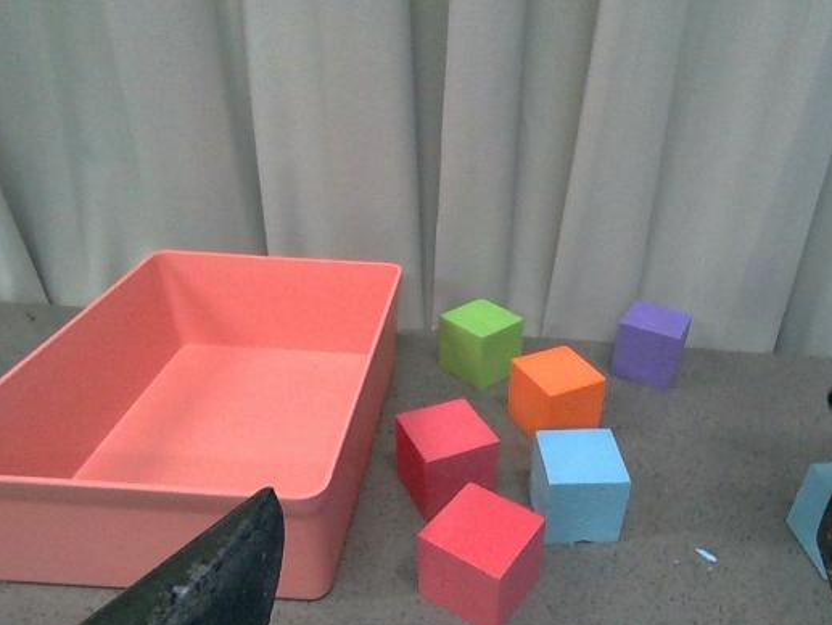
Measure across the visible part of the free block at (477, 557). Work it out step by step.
Physical size ≈ 8.0 cm
Edges: (447, 610), (510, 501)
Size in pixels = √((510 - 447)² + (610 - 501)²) = 126 px
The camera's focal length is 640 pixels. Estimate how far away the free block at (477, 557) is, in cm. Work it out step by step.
Depth = focal length · physical size / size in pixels = 640 · 8.0 / 126 = 40.6 cm
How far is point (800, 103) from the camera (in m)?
0.57
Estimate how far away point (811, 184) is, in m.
0.62
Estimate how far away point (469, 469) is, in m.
0.47
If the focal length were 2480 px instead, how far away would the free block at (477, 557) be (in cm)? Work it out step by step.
Depth = focal length · physical size / size in pixels = 2480 · 8.0 / 126 = 157.5 cm
